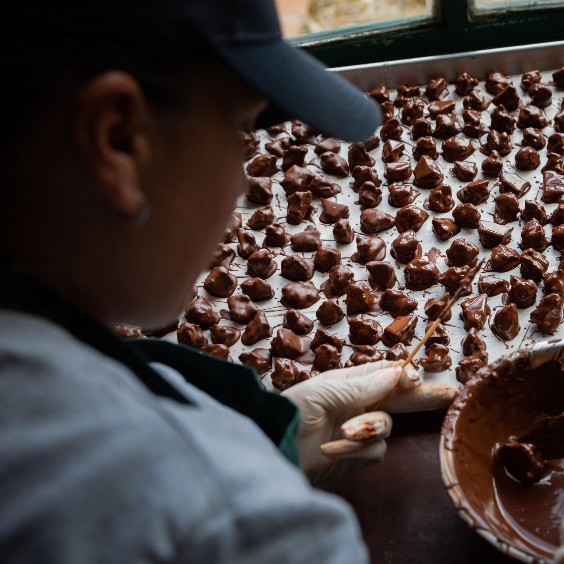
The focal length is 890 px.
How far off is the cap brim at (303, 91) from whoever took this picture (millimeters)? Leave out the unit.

493

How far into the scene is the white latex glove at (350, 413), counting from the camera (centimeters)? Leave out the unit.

71.3

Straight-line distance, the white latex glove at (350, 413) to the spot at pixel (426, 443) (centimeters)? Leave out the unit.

6.7

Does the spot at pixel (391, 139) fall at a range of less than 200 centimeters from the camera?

Yes

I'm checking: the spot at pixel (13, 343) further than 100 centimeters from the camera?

No

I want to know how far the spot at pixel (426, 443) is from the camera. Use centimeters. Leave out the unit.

72.0

